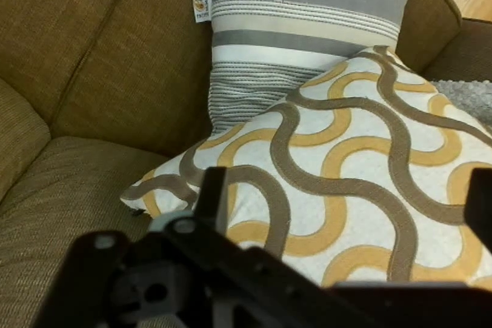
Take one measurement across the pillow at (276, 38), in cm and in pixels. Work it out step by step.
Physical size: about 31.5 cm
Edge pixels: (212, 39), (396, 38)
Size in pixels = sqrt((396 - 212)^2 + (39 - 38)^2) = 184 px
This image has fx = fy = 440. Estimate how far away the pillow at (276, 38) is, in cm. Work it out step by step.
Depth = focal length * physical size / size in pixels = 440 * 31.5 / 184 = 75.3 cm
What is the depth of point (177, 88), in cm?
78.8
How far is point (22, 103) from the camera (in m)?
0.730
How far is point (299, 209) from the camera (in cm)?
46.1
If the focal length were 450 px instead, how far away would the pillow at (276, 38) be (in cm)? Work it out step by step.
Depth = focal length * physical size / size in pixels = 450 * 31.5 / 184 = 77.0 cm
